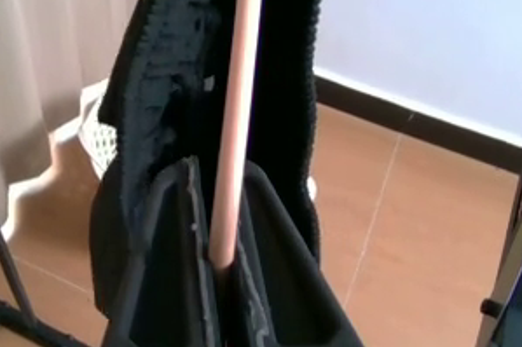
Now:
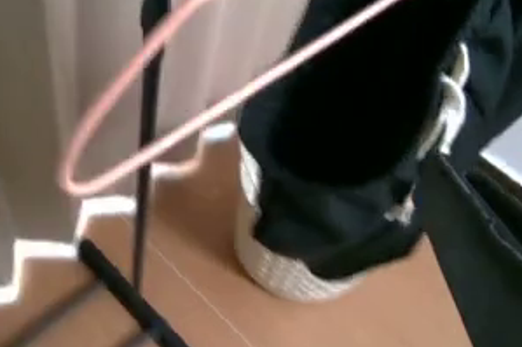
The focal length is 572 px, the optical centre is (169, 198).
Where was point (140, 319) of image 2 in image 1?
[44, 343]
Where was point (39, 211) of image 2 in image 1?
out of view
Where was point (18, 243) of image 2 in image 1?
out of view
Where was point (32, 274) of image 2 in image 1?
out of view
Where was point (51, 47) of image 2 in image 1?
out of view
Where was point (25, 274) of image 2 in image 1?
out of view
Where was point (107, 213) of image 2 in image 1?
out of view
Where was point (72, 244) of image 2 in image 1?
out of view
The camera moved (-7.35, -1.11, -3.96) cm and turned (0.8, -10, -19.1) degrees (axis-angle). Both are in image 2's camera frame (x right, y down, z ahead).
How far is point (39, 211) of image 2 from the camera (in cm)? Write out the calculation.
Same point in image 1: out of view, so can't triangulate
Depth by eye ≈ 120.5 cm
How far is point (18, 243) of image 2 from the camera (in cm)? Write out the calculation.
Same point in image 1: out of view, so can't triangulate
Depth by eye ≈ 128.8 cm
